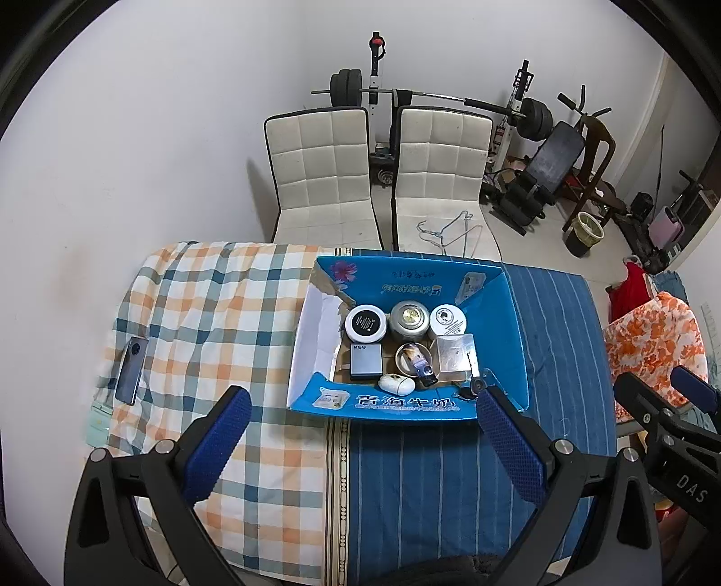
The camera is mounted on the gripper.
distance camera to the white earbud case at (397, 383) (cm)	42
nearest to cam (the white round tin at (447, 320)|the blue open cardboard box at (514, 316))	blue open cardboard box
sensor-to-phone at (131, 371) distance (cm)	45
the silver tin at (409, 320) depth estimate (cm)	47
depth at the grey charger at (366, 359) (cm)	45
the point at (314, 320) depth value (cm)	45
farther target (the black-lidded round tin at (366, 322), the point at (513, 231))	point at (513, 231)
